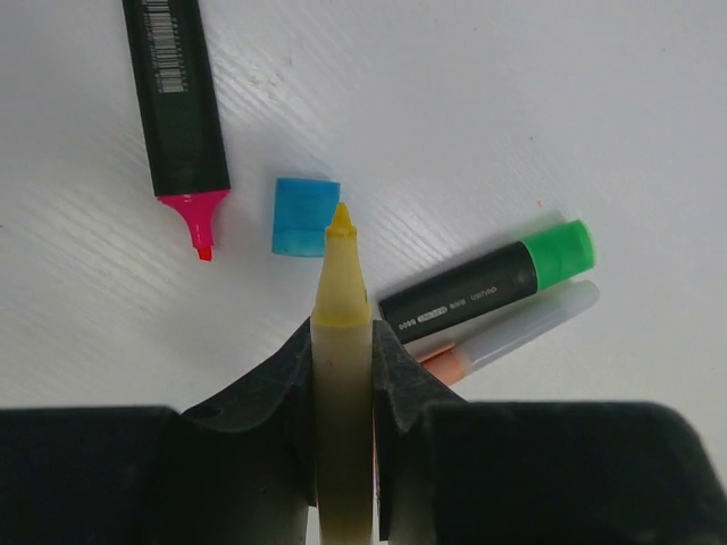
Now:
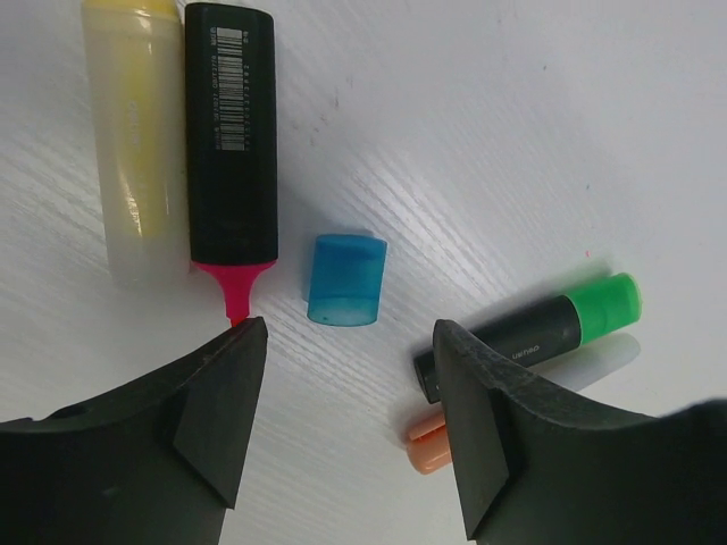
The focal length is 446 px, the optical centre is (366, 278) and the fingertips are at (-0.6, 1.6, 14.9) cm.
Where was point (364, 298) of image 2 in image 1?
[318, 231]
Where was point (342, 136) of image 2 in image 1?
[297, 91]
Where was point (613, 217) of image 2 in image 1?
[561, 168]
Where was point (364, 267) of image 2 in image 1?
[318, 204]
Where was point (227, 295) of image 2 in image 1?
[190, 225]
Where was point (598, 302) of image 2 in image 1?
[552, 249]
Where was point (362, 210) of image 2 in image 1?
[319, 157]
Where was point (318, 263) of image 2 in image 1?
[278, 201]
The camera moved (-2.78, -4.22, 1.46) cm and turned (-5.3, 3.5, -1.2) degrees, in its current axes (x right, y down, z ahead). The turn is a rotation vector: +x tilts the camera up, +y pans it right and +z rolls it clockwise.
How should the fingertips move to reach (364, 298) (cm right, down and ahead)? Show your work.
In image 1: (318, 231)
Lens distortion: small
Without the rotation = (318, 231) rotated by (5.3, -3.5, 1.2) degrees = (291, 187)
Parallax in y = 187 - 298 = -111 px
Pixels from centre = 187 - 278 = -91 px
Depth = (focal length * move down - pixels from centre * move ahead) / parallax = (446 * (-4.22) - (-91) * 1.46) / (-111) = (-1882.12 - (-132.86)) / (-111) = -1749.26 / (-111) = 15.8 cm
Right of the camera = (x - centre x) * depth / focal length = (364 - 366) * 15.8 / 446 = -0.1 cm
Down from the camera = (y - centre y) * depth / focal length = (298 - 278) * 15.8 / 446 = 0.7 cm
From the fingertips = (right, down, depth) - fingertips = (-0.1, 0.7, 15.8) - (-0.6, 1.6, 14.9) = (0.5, -0.9, 0.9) cm
Between the fingers? maybe
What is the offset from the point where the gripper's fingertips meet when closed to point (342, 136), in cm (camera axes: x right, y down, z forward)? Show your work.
In image 1: (297, 91)
Lens distortion: small
Without the rotation = (297, 91) rotated by (5.3, -3.5, 1.2) degrees = (270, 36)
Parallax in y = 36 - 136 = -100 px
Pixels from centre = 36 - 278 = -242 px
Depth = (focal length * move down - pixels from centre * move ahead) / parallax = (446 * (-4.22) - (-242) * 1.46) / (-100) = (-1882.12 - (-353.32)) / (-100) = -1528.8 / (-100) = 15.3 cm
Right of the camera = (x - centre x) * depth / focal length = (342 - 366) * 15.3 / 446 = -0.8 cm
Down from the camera = (y - centre y) * depth / focal length = (136 - 278) * 15.3 / 446 = -4.9 cm
From the fingertips = (right, down, depth) - fingertips = (-0.8, -4.9, 15.3) - (-0.6, 1.6, 14.9) = (-0.2, -6.5, 0.4) cm
Between the fingers? no
